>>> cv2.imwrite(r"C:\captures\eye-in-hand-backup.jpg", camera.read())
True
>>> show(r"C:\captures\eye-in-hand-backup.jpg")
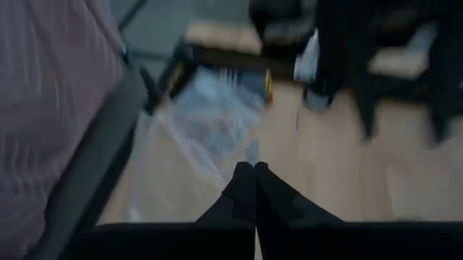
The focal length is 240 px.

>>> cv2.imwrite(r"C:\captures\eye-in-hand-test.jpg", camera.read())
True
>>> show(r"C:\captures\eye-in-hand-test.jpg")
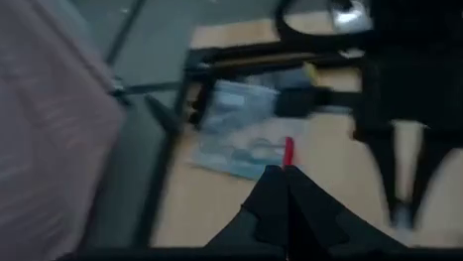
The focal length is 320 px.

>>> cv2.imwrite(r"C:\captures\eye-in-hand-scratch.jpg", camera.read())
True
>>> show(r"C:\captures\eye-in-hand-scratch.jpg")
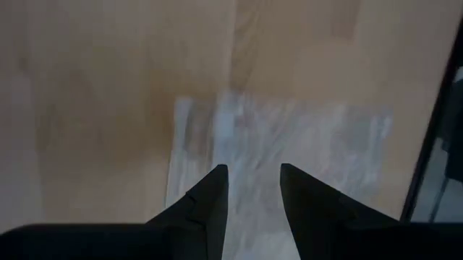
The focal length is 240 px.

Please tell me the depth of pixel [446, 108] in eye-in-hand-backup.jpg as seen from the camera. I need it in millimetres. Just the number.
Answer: 112
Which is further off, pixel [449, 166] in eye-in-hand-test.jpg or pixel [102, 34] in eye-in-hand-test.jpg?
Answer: pixel [102, 34] in eye-in-hand-test.jpg
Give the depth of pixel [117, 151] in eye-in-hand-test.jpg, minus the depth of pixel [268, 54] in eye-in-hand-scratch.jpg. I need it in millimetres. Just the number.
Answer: 1346
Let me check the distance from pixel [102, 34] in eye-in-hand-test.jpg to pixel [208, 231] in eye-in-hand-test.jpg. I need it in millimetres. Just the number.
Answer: 2307
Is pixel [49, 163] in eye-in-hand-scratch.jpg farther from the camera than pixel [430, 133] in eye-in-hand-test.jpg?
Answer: no
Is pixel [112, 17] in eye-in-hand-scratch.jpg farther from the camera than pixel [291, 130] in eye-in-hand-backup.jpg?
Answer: no
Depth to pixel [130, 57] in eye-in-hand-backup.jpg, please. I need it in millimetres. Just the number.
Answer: 1653
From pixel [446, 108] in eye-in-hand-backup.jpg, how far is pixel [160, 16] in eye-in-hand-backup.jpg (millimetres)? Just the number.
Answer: 2269
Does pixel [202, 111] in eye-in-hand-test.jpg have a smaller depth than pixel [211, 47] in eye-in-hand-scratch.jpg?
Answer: no
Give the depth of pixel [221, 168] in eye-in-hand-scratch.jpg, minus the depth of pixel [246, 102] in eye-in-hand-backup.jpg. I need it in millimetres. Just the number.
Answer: -398
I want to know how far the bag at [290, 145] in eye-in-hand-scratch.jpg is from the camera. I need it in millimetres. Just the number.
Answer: 154
